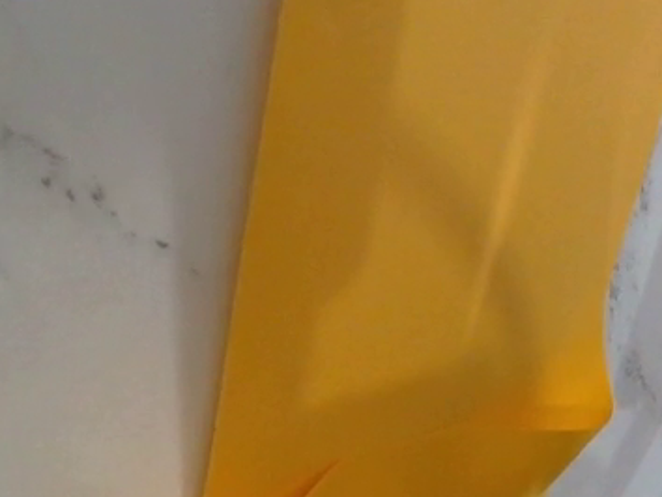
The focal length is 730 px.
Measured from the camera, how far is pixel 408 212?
0.337ft

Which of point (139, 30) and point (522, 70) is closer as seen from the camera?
point (139, 30)

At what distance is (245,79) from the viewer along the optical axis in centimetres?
7.9

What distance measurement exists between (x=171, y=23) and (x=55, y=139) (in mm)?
16

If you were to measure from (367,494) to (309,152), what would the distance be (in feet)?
0.183

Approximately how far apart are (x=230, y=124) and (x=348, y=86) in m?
0.017

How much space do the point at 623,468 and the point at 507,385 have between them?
3.33 inches

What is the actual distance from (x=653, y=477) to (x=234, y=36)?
19.8 centimetres

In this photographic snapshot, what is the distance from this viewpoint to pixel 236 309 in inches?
3.40

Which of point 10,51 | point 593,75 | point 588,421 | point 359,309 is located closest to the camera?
point 10,51

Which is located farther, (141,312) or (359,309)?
(359,309)

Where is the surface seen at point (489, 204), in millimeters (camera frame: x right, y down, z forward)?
(24, -7, 115)

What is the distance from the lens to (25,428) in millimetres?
71

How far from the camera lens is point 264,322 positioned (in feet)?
0.295

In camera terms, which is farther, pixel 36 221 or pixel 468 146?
pixel 468 146

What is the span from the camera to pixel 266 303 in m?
0.089

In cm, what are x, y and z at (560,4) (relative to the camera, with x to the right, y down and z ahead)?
(3.4, -3.6, 11.4)

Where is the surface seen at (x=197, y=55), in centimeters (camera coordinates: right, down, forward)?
(-1.3, -1.9, 7.4)

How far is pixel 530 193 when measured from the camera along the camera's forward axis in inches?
4.83

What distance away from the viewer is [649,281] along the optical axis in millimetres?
169

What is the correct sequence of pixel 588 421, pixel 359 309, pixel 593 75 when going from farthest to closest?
1. pixel 588 421
2. pixel 593 75
3. pixel 359 309

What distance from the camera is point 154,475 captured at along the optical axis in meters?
0.084

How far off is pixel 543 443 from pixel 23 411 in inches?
4.06
